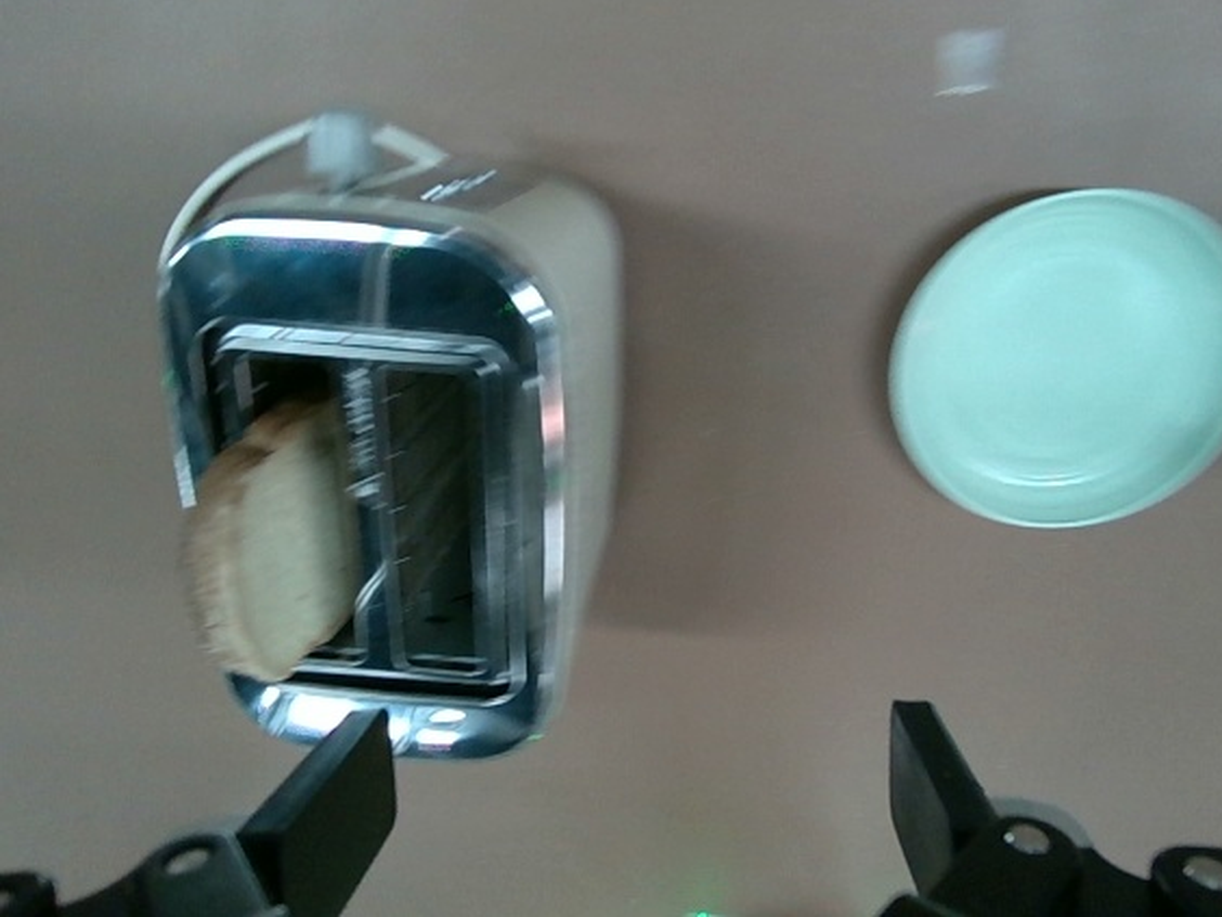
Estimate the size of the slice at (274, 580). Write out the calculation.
Physical size ≈ 10.1 cm
Edges: (251, 425), (288, 674)
Size in pixels = sqrt((288 - 251)^2 + (674 - 425)^2) = 252 px
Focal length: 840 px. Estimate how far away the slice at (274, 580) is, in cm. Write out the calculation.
Distance = focal length * physical size / size in pixels = 840 * 10.1 / 252 = 33.7 cm
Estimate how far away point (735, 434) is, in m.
0.514
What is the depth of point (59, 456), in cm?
53.6
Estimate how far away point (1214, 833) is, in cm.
61.2
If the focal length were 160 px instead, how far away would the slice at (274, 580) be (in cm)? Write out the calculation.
Distance = focal length * physical size / size in pixels = 160 * 10.1 / 252 = 6.4 cm
